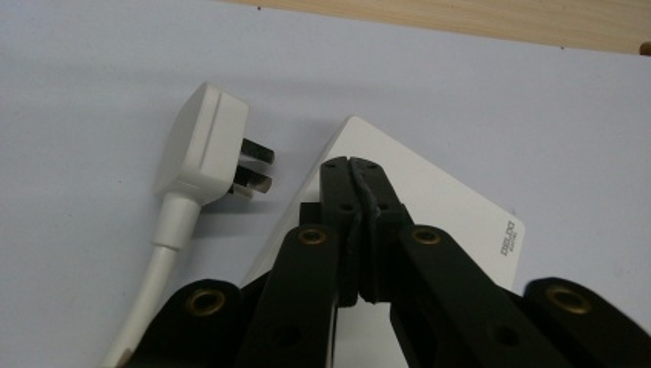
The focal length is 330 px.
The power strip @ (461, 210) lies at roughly 0.128 metres from the camera.
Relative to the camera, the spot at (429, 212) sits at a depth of 0.124 metres.
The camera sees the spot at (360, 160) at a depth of 0.104 metres.
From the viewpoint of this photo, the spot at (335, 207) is 0.081 metres away.
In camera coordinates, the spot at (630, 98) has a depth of 0.220 metres.
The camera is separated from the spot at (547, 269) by 0.158 metres.
